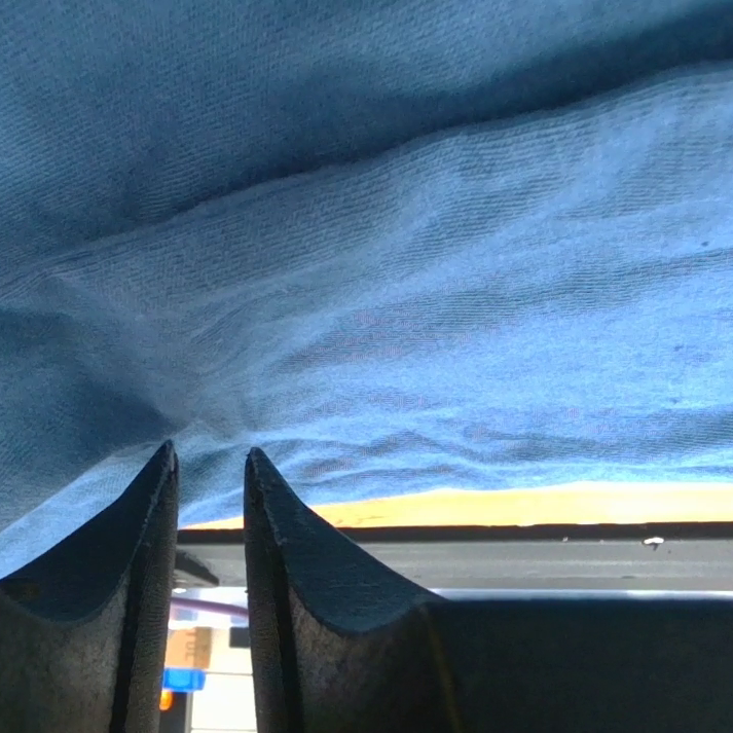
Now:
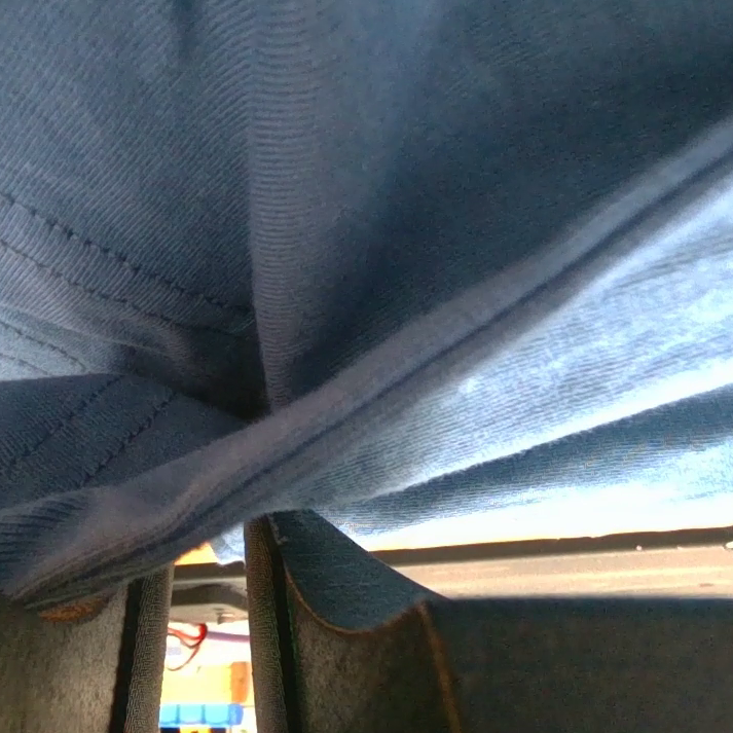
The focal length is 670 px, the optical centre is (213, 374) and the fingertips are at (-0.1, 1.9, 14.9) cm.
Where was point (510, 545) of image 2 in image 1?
[446, 529]
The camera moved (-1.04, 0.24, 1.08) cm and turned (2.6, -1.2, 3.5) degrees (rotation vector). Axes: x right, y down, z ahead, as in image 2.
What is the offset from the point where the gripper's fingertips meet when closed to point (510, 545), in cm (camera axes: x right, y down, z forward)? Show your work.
Match in image 1: (446, 529)
Lens distortion: small
Without the rotation = (446, 529) rotated by (-2.6, 1.2, -3.5) degrees = (475, 547)
Shift in x = 475 − 510 = -35 px
Pixels from centre = 475 − 213 = 262 px
Depth = (focal length × move right − pixels from centre × move ahead) ÷ shift = (670 × (-1.04) − 262 × 1.08) ÷ (-35) = (-696.8 − 282.96) ÷ (-35) = -979.76 ÷ (-35) = 28.0 cm
Right of the camera = (x − centre x) × depth ÷ focal length = (510 − 213) × 28.0 ÷ 670 = 12.4 cm
Down from the camera = (y − centre y) × depth ÷ focal length = (545 − 374) × 28.0 ÷ 670 = 7.1 cm
From the fingertips = (right, down, depth) − fingertips = (12.4, 7.1, 28.0) − (-0.1, 1.9, 14.9) = (12.5, 5.2, 13.1) cm
Between the fingers? no
